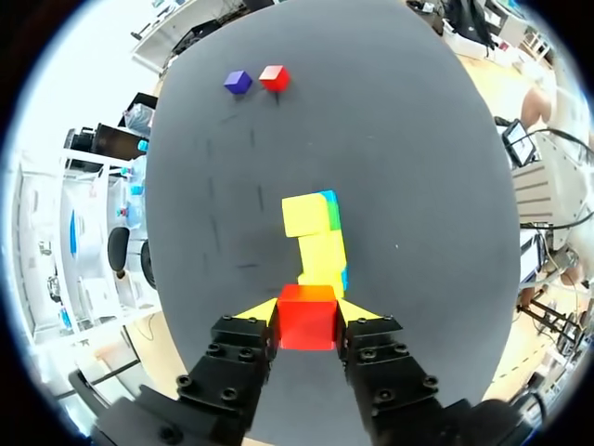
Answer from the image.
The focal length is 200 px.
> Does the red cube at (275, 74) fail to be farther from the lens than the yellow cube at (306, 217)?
No.
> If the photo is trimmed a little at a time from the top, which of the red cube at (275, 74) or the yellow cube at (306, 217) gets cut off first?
The red cube.
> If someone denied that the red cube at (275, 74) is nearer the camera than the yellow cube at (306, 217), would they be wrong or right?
Right.
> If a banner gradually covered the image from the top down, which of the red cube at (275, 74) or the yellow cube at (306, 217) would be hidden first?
The red cube.
